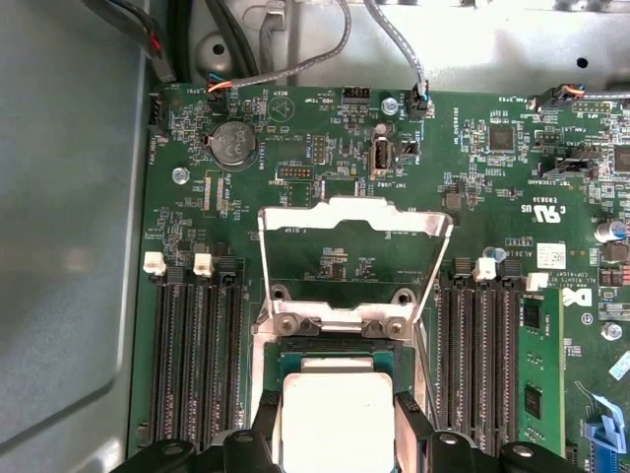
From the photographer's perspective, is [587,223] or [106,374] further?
[587,223]

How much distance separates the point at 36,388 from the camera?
0.115 meters

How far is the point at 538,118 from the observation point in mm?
180

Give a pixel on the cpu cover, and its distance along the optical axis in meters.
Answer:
(354,214), 0.120 meters

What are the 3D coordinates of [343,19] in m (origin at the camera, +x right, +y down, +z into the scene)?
(0.014, -0.115, 0.200)

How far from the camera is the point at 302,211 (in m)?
0.119

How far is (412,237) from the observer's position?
17.5 centimetres

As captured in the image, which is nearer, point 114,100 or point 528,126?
point 114,100

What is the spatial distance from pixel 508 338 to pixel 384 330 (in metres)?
0.054

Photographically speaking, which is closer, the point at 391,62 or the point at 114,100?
the point at 114,100

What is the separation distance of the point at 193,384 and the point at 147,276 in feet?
0.169

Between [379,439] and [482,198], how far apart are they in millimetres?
112

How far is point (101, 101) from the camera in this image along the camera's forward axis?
0.146 metres

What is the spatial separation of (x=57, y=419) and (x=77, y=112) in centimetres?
10.2

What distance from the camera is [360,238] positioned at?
0.175m

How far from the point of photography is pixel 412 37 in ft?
0.650

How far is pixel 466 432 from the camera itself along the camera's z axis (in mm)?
164

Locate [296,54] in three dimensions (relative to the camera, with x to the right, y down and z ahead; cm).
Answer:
(-1.0, -9.6, 19.9)
